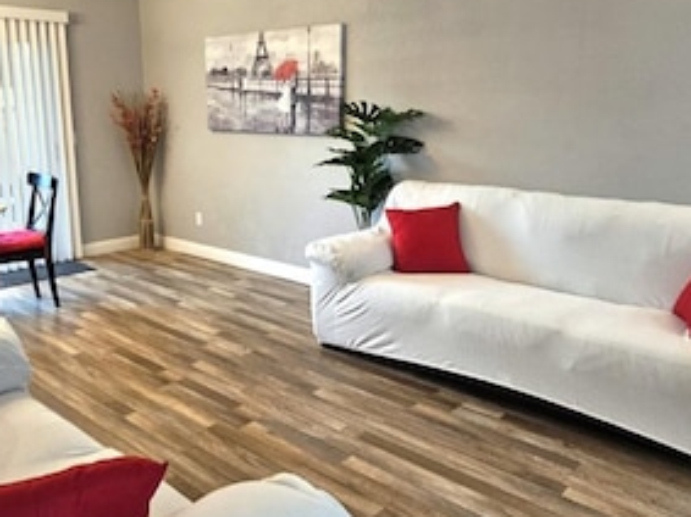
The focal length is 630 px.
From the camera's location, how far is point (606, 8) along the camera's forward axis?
10.7ft

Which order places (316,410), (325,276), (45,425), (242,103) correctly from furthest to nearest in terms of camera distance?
(242,103), (325,276), (316,410), (45,425)

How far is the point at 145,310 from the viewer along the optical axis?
4.27m

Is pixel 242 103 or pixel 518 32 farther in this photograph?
pixel 242 103

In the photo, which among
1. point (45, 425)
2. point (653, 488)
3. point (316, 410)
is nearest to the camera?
point (45, 425)

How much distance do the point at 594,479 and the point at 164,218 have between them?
473 centimetres

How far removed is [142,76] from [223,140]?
1.29 meters

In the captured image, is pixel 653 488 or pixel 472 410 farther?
pixel 472 410

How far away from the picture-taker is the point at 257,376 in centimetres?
330

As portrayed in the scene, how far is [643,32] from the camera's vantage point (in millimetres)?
3163

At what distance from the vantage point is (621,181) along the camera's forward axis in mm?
3367

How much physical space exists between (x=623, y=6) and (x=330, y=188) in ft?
7.33

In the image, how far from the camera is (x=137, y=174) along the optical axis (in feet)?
19.6

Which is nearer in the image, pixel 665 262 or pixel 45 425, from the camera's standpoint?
pixel 45 425

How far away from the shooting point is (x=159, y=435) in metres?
2.70

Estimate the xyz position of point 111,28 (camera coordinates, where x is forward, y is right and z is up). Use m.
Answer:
(5.60, -2.17, 2.13)

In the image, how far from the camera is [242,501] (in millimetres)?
1190

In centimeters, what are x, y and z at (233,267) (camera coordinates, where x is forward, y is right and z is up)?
(545, -100, -6)

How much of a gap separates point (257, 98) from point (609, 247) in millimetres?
2927

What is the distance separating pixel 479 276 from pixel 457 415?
3.06 feet

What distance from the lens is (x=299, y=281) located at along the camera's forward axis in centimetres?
505

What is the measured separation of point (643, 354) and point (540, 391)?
50cm

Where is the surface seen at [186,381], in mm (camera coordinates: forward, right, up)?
(3211, -824, -624)
